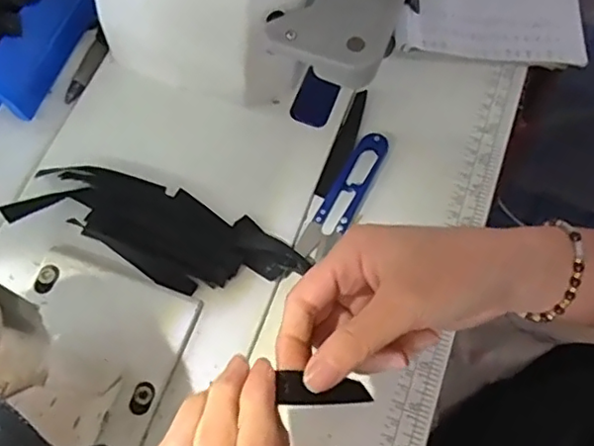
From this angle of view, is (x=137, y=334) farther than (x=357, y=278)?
Yes

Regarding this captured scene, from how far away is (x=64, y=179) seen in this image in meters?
0.397

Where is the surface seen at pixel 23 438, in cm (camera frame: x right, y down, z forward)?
(-8.9, 7.0, 19.9)

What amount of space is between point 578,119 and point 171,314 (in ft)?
1.896

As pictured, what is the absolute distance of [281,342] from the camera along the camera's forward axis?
0.904 ft

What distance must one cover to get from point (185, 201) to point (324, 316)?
0.473ft

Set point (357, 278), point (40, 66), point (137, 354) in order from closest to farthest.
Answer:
point (357, 278), point (137, 354), point (40, 66)

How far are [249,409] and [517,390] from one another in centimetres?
33.7

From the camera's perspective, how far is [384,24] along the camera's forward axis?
352 millimetres

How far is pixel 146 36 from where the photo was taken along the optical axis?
407mm

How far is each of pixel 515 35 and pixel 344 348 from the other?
31.2 centimetres

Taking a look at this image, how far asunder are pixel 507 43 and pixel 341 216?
0.190 meters

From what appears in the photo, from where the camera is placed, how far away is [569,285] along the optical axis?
305 mm

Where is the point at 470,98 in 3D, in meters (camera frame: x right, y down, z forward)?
(0.129, -0.093, 0.445)

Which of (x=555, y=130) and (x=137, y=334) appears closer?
(x=137, y=334)

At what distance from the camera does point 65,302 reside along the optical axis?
369 mm

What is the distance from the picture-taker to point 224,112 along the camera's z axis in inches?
17.09

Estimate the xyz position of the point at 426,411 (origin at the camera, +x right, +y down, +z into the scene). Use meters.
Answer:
(0.077, 0.112, 0.356)

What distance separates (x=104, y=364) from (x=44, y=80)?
212 mm

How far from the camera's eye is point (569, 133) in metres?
0.752

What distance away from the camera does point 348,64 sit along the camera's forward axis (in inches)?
13.74

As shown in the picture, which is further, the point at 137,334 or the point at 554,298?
the point at 137,334

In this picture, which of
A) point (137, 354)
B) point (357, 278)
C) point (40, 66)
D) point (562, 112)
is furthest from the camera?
point (562, 112)
